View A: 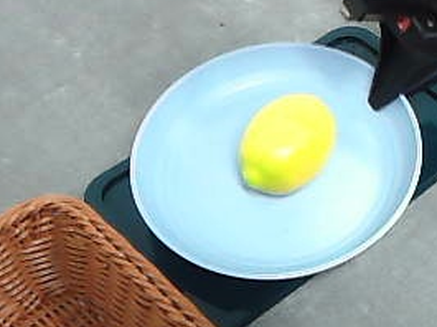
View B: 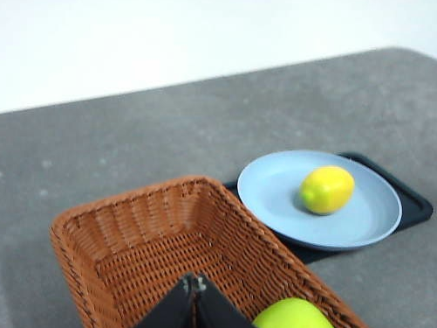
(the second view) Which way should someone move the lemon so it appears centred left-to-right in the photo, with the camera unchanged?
left
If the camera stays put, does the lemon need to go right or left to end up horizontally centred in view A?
left
